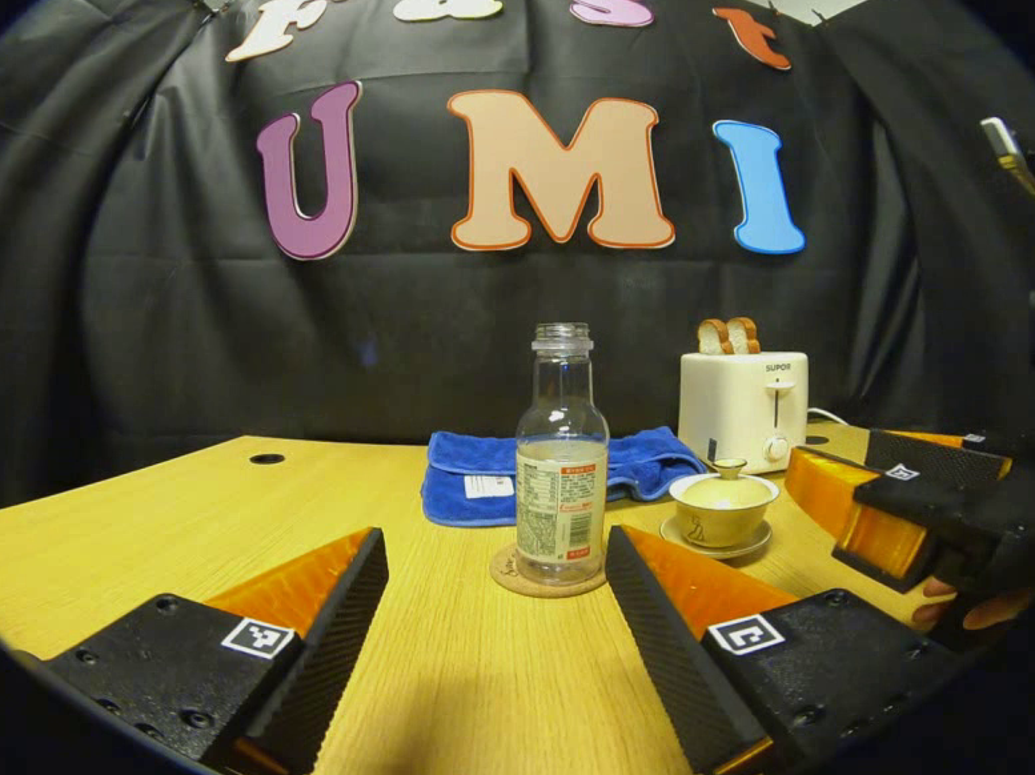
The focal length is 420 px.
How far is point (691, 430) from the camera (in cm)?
49.9
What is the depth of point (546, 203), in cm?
59.0
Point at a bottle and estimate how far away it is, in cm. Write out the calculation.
Pixel: (564, 426)
Opposite edges: (517, 453), (606, 453)
Span in pixels = 606 - 517 = 89 px
True span ≈ 5.6 cm
Depth = focal length · true span / span in pixels = 420 · 5.6 / 89 = 26.4 cm
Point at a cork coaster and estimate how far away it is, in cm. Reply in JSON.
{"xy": [504, 570], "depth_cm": 27.2}
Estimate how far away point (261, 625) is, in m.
0.063
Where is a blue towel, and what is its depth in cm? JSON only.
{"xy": [646, 466], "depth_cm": 39.8}
